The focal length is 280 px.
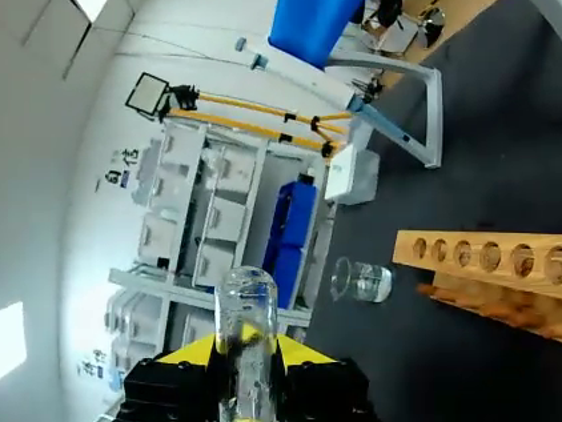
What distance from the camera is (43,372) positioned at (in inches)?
66.82

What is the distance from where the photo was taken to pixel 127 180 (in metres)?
2.205

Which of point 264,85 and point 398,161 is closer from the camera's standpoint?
point 398,161

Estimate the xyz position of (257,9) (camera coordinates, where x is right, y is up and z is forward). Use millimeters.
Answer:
(-175, 2175, 2457)

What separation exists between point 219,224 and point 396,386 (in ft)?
4.994

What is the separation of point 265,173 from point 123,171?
50.10 inches

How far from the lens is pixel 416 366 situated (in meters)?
0.291

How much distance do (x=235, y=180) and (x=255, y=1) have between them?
7.292 ft

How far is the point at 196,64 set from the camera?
2332 millimetres

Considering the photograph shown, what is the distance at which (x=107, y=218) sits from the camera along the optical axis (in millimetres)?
2163

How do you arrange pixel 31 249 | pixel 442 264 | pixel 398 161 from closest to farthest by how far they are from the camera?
pixel 442 264 → pixel 398 161 → pixel 31 249

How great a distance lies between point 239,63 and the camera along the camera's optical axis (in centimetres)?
239.3

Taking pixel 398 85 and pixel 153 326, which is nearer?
pixel 398 85

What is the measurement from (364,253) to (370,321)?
14.0 centimetres

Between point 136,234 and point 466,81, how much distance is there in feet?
8.069

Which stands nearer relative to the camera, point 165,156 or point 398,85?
point 398,85

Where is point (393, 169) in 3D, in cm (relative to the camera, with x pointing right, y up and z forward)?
(20.9, 7.9, 48.9)

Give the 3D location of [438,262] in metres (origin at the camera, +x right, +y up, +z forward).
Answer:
(0.140, -0.042, 0.217)

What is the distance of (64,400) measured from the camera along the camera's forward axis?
1.959m

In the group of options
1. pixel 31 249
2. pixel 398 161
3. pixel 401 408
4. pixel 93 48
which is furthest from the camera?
pixel 93 48

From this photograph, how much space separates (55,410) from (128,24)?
4498mm

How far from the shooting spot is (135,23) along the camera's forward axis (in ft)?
7.393

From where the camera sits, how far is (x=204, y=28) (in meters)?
2.365
